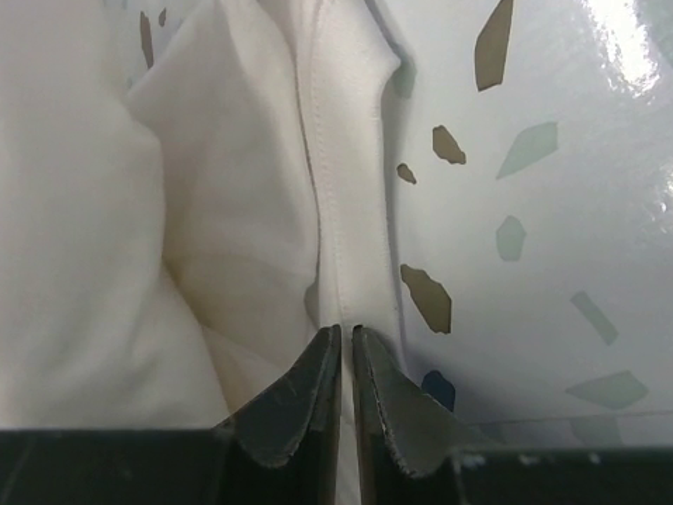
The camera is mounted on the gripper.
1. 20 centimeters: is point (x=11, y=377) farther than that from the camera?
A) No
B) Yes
A
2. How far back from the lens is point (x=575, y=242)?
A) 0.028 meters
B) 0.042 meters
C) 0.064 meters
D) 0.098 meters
D
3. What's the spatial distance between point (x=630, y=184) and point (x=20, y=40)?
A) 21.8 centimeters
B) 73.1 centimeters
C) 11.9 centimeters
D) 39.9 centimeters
C
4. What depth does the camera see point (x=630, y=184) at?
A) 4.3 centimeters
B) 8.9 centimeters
B
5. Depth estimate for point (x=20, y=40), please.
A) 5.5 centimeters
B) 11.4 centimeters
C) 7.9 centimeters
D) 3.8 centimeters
B
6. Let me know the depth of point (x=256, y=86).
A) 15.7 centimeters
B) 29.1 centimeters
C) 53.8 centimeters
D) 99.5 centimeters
A
